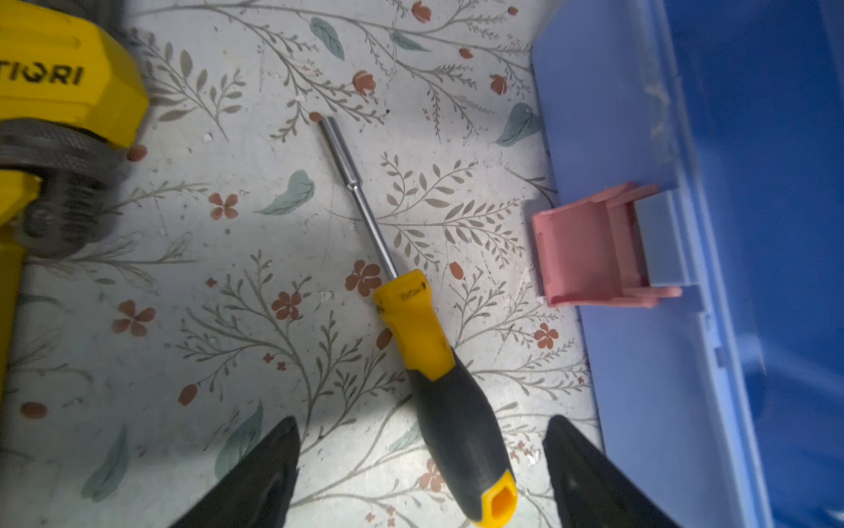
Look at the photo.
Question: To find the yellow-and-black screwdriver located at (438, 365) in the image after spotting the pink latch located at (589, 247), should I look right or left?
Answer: Left.

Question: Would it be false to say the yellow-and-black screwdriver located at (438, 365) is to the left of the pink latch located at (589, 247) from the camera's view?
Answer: No.

